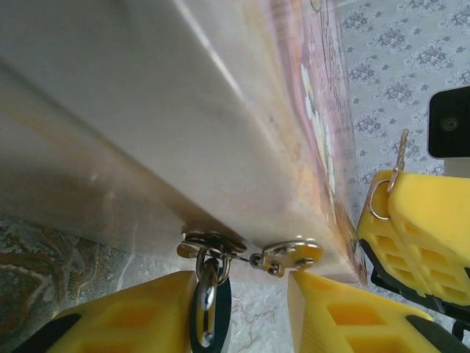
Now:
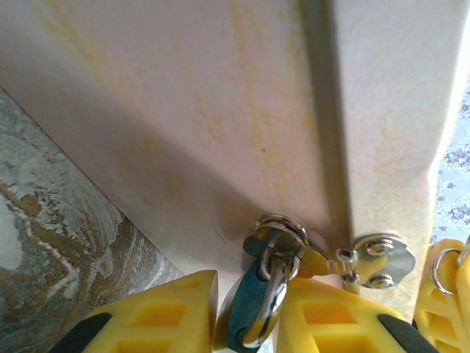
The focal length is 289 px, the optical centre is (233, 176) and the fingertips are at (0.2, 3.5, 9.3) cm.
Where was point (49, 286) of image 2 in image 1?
[26, 297]
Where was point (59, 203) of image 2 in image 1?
[9, 227]
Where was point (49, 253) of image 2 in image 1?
[16, 272]
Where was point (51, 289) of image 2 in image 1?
[29, 299]
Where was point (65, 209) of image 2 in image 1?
[18, 230]
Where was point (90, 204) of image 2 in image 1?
[42, 217]
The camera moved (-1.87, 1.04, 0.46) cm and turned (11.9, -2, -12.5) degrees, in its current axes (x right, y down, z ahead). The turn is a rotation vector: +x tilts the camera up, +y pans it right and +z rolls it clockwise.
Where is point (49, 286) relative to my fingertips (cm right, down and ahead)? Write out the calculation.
In image 1: (26, 297)
Lens distortion: small
Corrected for the turn = (26, 297) rotated by (-11.9, 2, 12.5) degrees = (-8, 317)
Shift in x = -8 - 49 = -57 px
Pixels from centre = -8 - 233 = -241 px
Depth = (focal length * move right - pixels from centre * move ahead) / shift = (289 * (-1.87) - (-241) * 0.46) / (-57) = (-540.43 - (-110.86)) / (-57) = -429.57 / (-57) = 7.5 cm
Right of the camera = (x - centre x) * depth / focal length = (49 - 233) * 7.5 / 289 = -4.8 cm
Down from the camera = (y - centre y) * depth / focal length = (286 - 176) * 7.5 / 289 = 2.9 cm
Offset = (right, down, depth) - fingertips = (-4.8, 2.9, 7.5) - (0.2, 3.5, 9.3) = (-5.0, -0.6, -1.8) cm
Between the fingers? no
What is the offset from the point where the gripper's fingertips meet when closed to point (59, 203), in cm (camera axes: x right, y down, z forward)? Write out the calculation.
In image 1: (9, 227)
Lens distortion: small
Corrected for the turn = (9, 227) rotated by (-11.9, 2, 12.5) degrees = (4, 238)
Shift in x = 4 - 59 = -55 px
Pixels from centre = 4 - 233 = -229 px
Depth = (focal length * move right - pixels from centre * move ahead) / shift = (289 * (-1.87) - (-229) * 0.46) / (-55) = (-540.43 - (-105.34)) / (-55) = -435.09 / (-55) = 7.9 cm
Right of the camera = (x - centre x) * depth / focal length = (59 - 233) * 7.9 / 289 = -4.8 cm
Down from the camera = (y - centre y) * depth / focal length = (203 - 176) * 7.9 / 289 = 0.7 cm
Offset = (right, down, depth) - fingertips = (-4.8, 0.7, 7.9) - (0.2, 3.5, 9.3) = (-5.0, -2.8, -1.4) cm
Between the fingers? no
